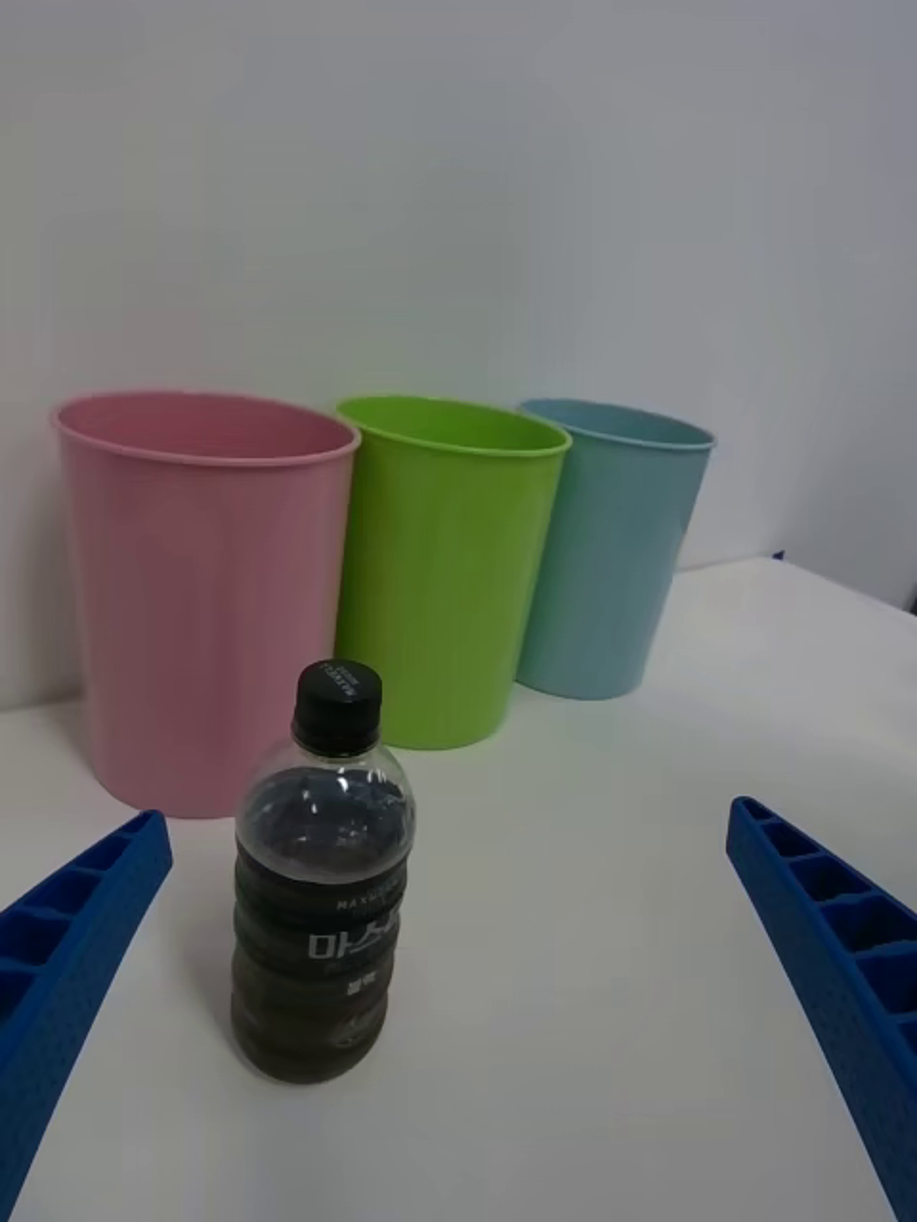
What's the minimum gripper opening that fits around the pink bin at pixel <199, 592>? Measure in millimeters. Answer: about 143 mm
What's the grasp width for the small PET bottle? Measure in millimeters. Answer: about 65 mm
Tell me which of the light blue bin at pixel <608, 548> and the lime green bin at pixel <442, 566> is more distant from the lens. Answer: the light blue bin
